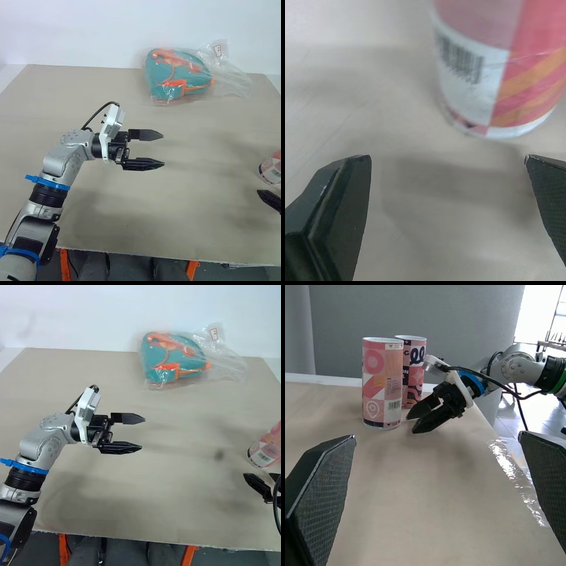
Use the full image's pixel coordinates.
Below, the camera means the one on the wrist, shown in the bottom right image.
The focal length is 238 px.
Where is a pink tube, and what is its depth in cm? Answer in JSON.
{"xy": [382, 383], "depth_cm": 38.9}
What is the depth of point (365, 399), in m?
0.404
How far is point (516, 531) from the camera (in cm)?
23.8
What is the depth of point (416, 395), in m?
0.519
